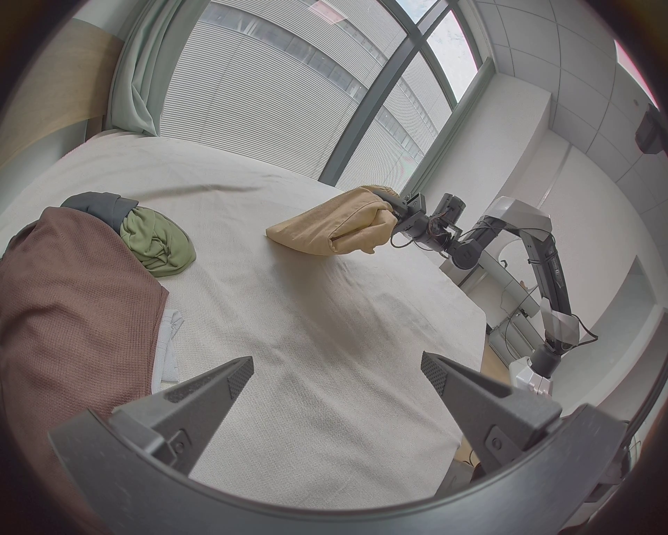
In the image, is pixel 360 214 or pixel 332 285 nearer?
pixel 360 214

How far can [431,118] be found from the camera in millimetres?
1384

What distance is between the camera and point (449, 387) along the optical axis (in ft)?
0.21

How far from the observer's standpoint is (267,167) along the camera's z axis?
91.5 centimetres

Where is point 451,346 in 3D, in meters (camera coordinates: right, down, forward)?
(0.332, 0.220, 0.429)

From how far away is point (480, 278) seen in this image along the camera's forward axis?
2.00 meters

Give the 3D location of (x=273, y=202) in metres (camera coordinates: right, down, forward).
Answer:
(-0.194, -0.210, 0.542)

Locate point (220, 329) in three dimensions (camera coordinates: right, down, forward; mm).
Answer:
(-141, 75, 193)

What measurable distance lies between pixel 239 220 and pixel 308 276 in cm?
20.8

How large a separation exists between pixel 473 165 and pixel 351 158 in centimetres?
138.0

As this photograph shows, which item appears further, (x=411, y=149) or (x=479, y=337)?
(x=411, y=149)

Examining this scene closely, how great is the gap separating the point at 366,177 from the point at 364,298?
5.077 ft

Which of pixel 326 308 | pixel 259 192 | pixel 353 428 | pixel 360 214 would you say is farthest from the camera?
pixel 259 192

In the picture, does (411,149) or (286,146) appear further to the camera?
(411,149)

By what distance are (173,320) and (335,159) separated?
155.3 cm

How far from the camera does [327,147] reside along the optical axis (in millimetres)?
1286

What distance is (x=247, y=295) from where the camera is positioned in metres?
0.25

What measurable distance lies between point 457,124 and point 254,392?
2607mm

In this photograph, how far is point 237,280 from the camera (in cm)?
26.1

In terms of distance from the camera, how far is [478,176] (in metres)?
1.48

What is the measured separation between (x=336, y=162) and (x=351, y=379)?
5.024 feet

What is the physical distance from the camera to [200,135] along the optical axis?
729mm

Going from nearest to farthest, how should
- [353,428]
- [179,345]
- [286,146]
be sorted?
1. [179,345]
2. [353,428]
3. [286,146]
